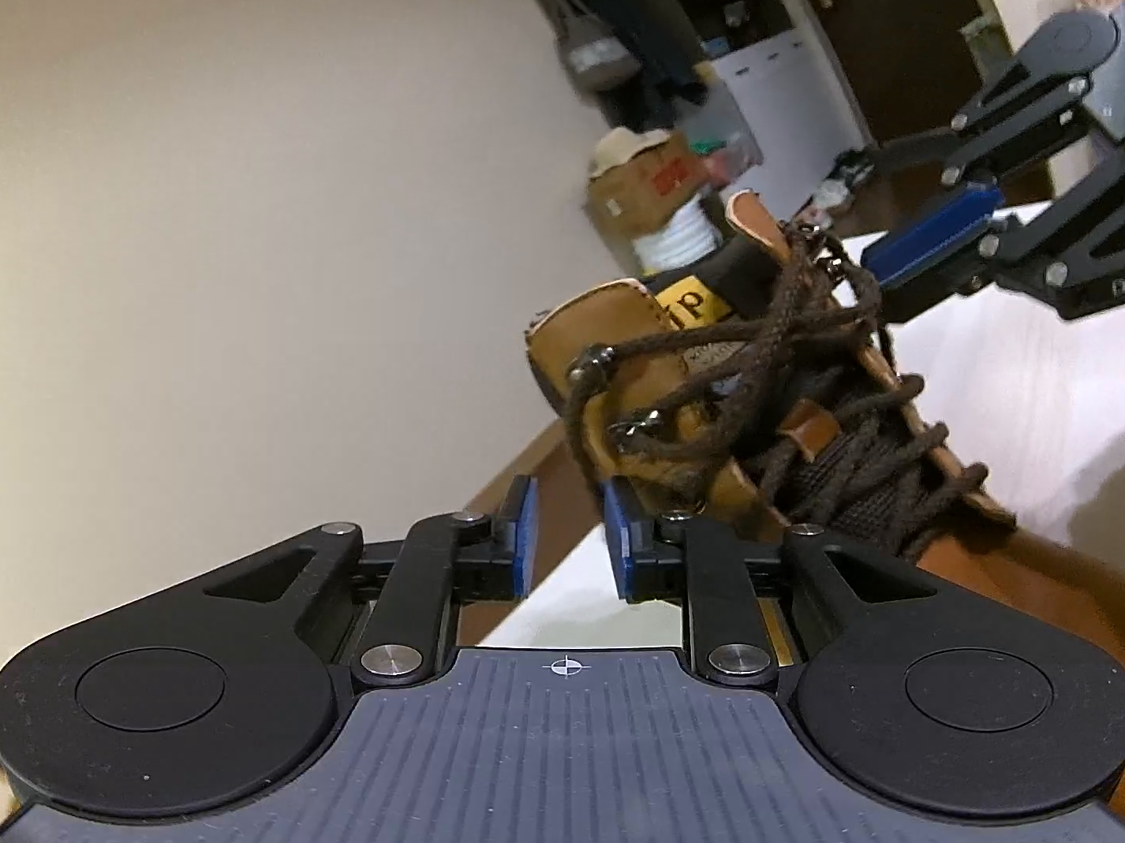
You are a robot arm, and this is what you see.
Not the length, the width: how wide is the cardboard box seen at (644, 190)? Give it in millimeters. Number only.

265

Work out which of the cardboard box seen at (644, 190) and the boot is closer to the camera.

boot

